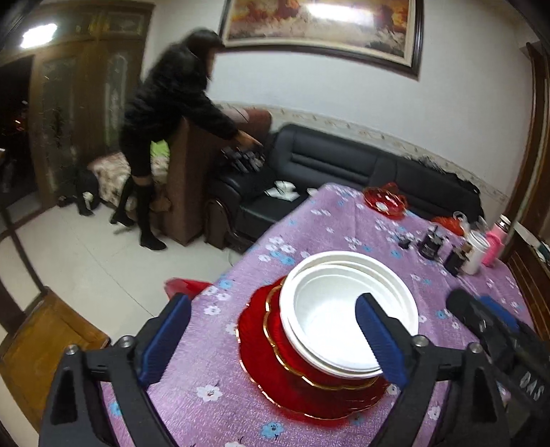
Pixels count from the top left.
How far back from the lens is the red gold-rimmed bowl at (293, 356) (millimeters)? 174 millimeters
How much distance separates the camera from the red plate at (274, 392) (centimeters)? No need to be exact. 16 centimeters
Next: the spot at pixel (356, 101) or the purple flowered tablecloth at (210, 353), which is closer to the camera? The purple flowered tablecloth at (210, 353)
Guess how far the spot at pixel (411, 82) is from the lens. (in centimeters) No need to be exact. 122 centimeters
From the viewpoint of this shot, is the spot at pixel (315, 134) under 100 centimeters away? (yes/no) No
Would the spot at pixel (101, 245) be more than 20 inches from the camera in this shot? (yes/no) Yes
